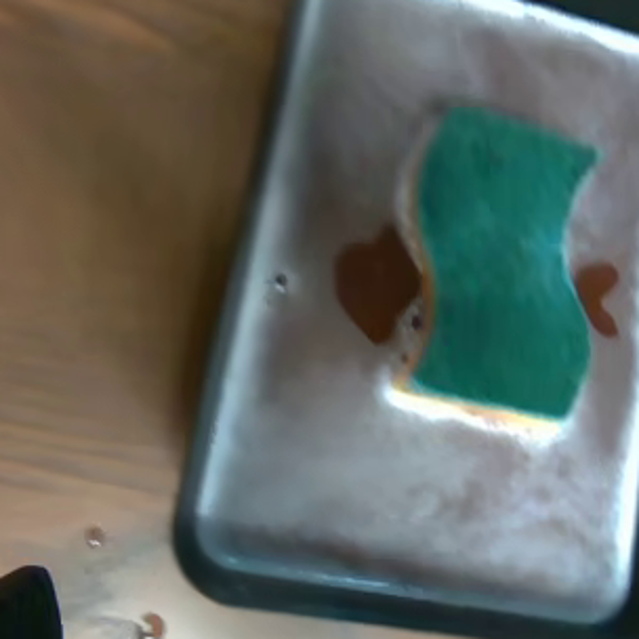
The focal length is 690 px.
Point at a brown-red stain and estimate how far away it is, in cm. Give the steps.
Pixel: (368, 286)
Edge pixels: (355, 244), (397, 319)
Size in the image = √((397 − 355)² + (319 − 244)²) = 86 px
True size ≈ 3.4 cm
Depth = focal length × true size / size in the image = 690 × 3.4 / 86 = 27.3 cm
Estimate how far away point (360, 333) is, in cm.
26.8
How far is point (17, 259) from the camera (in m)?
0.257
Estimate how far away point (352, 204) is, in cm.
27.4
